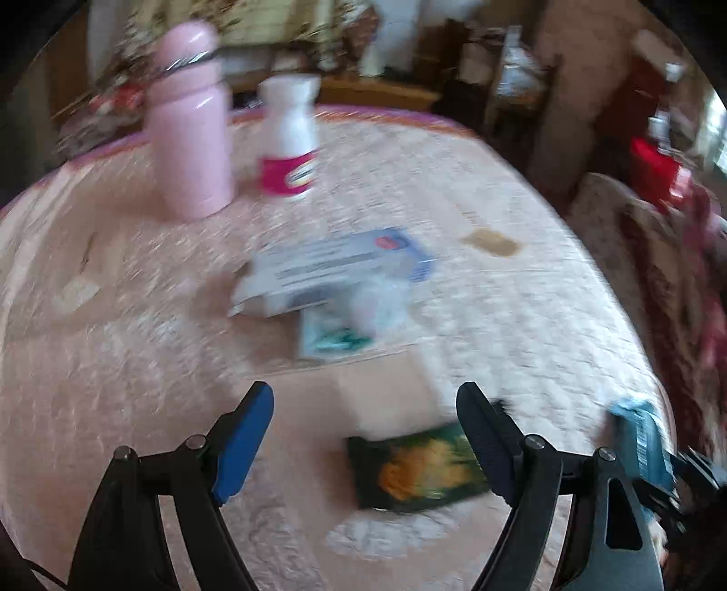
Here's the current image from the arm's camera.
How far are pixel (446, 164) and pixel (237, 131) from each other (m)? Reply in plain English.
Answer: A string stretched from pixel (446, 164) to pixel (237, 131) would measure 0.302 m.
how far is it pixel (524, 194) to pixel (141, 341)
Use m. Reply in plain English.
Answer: Between pixel (524, 194) and pixel (141, 341), the distance is 0.474 m.
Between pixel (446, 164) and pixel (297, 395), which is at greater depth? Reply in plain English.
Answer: Comparing how far pixel (446, 164) and pixel (297, 395) are from the camera, the farther is pixel (446, 164).
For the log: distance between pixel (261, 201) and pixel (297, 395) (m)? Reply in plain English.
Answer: As the crow flies, pixel (261, 201) to pixel (297, 395) is 0.172 m.
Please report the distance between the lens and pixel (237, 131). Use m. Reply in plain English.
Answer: Relative to the camera, pixel (237, 131) sits at a depth of 0.312 m.
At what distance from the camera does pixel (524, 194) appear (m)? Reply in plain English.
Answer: The distance from the camera to pixel (524, 194) is 0.340 m.
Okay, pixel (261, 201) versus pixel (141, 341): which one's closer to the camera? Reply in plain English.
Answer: Looking at pixel (261, 201) and pixel (141, 341), what sits nearer the lens is pixel (141, 341).
